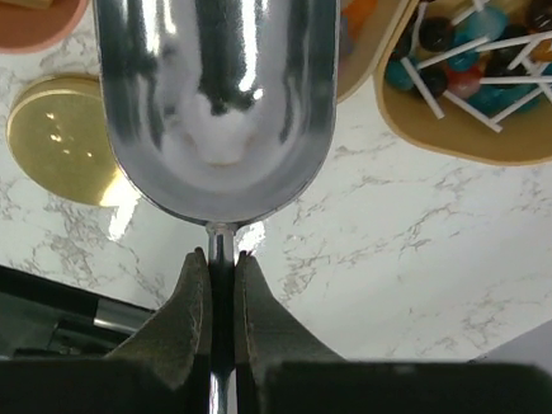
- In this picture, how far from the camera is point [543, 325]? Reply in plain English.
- In camera coordinates, point [543, 325] has a depth of 18.3 in.
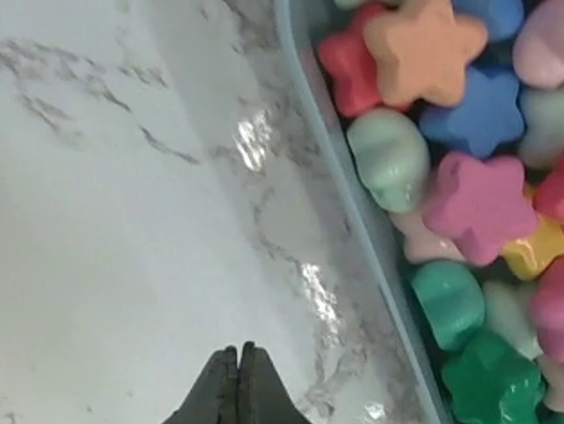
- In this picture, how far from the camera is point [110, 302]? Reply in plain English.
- In camera coordinates, point [110, 302] has a depth of 7.9 in.
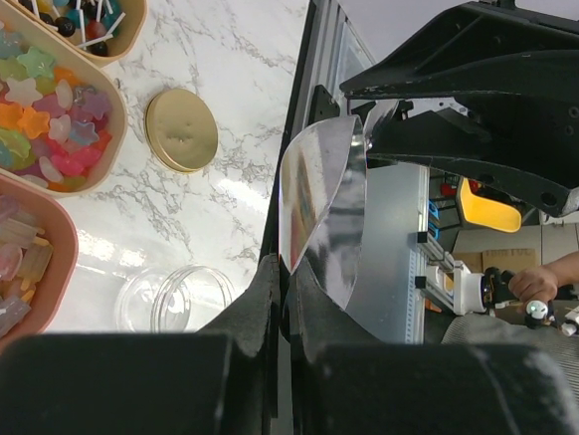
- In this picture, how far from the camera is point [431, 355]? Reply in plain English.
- In camera coordinates, point [431, 355] has a depth of 1.3 in.
